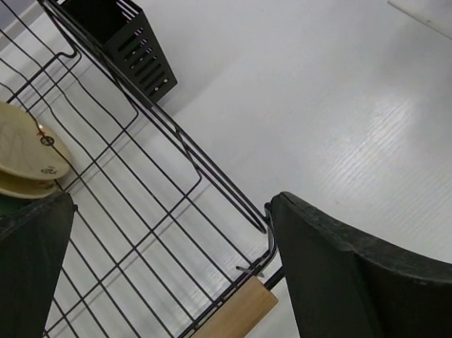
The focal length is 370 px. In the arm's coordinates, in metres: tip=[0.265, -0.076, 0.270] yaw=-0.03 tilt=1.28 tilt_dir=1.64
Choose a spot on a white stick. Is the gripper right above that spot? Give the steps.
White stick: pixel (445, 32)
Going straight down, the gripper lands at: (252, 258)
Offset right in the picture ≈ 0.225 m
Offset up in the picture ≈ 0.230 m
Picture right, in the arm's axes = (cos(yaw), sin(yaw)) = (cos(-0.03), sin(-0.03)) = (1.000, -0.030)
Picture up, in the arm's axes = (-sin(yaw), cos(yaw)) = (0.030, 1.000)
Move = offset right * picture right + offset up * picture up = 0.225 * (1.000, -0.030) + 0.230 * (0.030, 1.000) = (0.232, 0.223) m
Target = tip + move = (0.265, -0.076) + (0.232, 0.223) = (0.497, 0.147) m
Distance to move = sqrt(0.232^2 + 0.223^2) = 0.322 m
Lined up (within 0.02 m)? 0.322 >= 0.02, so no
